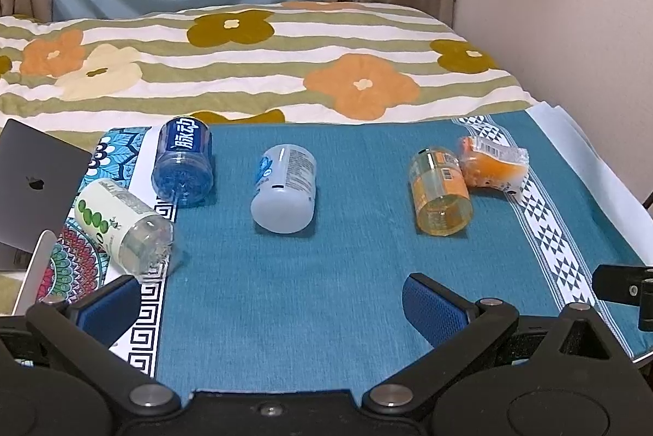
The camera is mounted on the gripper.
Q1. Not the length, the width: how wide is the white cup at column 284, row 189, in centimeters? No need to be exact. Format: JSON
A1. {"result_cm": 6}

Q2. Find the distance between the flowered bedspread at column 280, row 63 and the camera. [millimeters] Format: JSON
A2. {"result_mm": 1024}

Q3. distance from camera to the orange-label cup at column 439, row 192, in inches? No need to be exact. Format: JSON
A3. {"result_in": 14}

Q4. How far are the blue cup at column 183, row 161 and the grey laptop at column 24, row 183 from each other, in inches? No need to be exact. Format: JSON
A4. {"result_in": 17}

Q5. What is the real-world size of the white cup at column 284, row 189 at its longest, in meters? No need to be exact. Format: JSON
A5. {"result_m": 0.09}

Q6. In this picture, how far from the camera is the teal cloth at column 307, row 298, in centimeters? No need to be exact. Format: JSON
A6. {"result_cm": 36}

